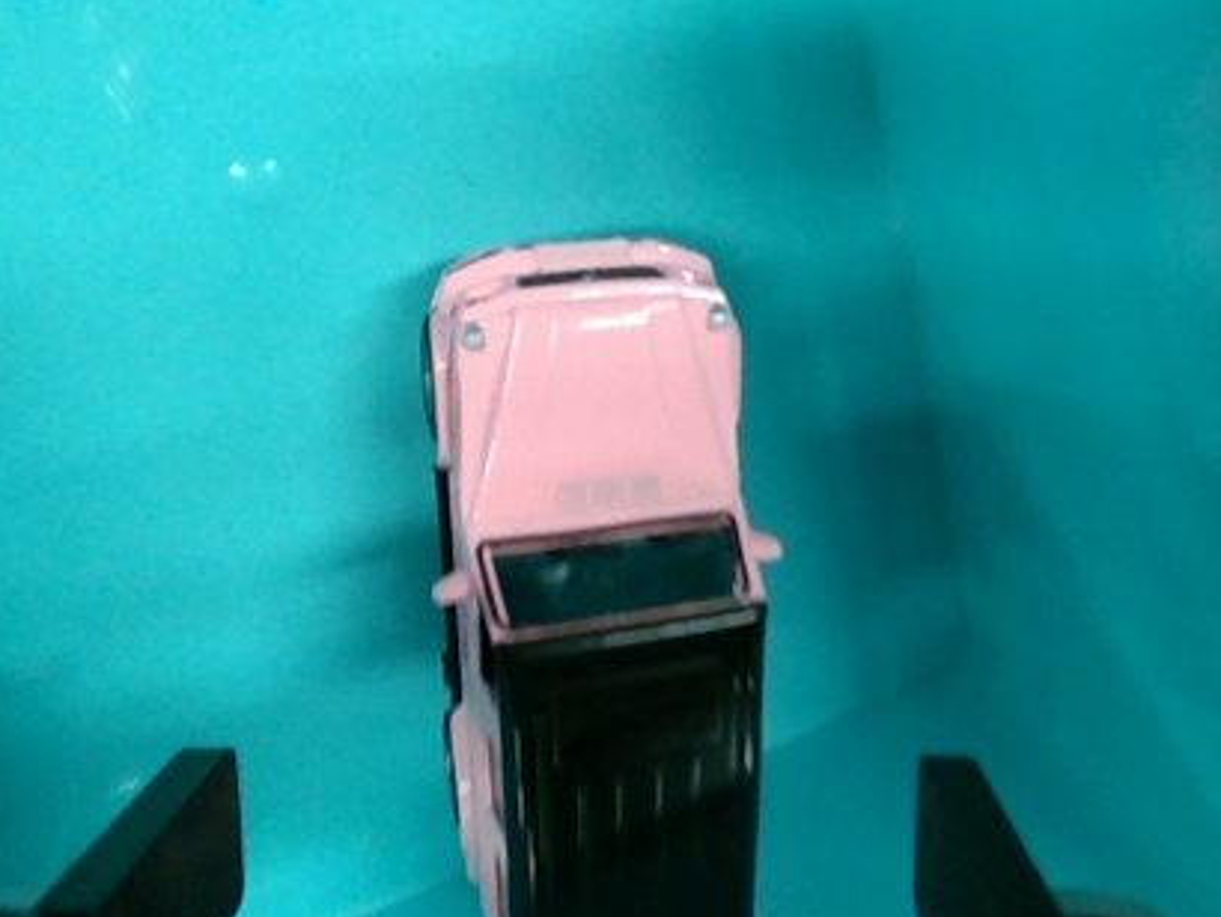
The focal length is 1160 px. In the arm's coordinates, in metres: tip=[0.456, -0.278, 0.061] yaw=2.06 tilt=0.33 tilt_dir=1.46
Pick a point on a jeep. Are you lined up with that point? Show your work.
Jeep: pixel (594, 596)
Spot straight below the gripper: (572, 734)
Error right in the image ~ 0.006 m
Error up in the image ~ 0.020 m
Image right, in the arm's axes = (cos(yaw), sin(yaw)) = (cos(2.06), sin(2.06)) = (-0.470, 0.883)
Image up, in the arm's axes = (-sin(yaw), cos(yaw)) = (-0.883, -0.470)
Move = error right * image right + error up * image up = 0.006 * (-0.470, 0.883) + 0.020 * (-0.883, -0.470) = (-0.020, -0.004) m
New position = tip + move = (0.456, -0.278) + (-0.020, -0.004) = (0.436, -0.282) m
Length of the move = sqrt((-0.020)**2 + (-0.004)**2) = 0.02040 m
Lined up (within 0.02 m)? 0.02040 >= 0.02, so no
